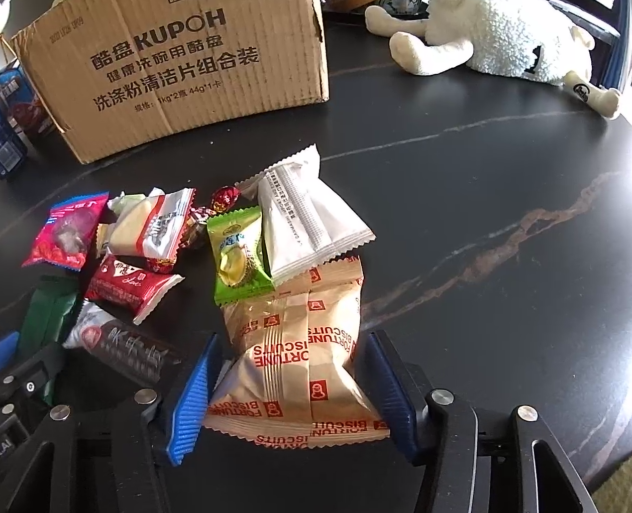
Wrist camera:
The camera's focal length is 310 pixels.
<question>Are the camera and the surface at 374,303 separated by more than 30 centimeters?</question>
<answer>no</answer>
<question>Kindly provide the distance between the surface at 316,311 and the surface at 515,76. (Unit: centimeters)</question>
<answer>Straight line: 35.4 centimeters.</answer>
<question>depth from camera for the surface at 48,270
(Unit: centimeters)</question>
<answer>That's 17.1 centimeters.</answer>
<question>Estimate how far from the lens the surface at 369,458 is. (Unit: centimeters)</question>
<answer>I'd say 10.8 centimeters.</answer>
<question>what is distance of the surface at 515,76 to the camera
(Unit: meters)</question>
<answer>It's 0.256 meters away.</answer>
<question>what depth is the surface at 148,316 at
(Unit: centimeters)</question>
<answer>Estimated at 14.7 centimeters.</answer>
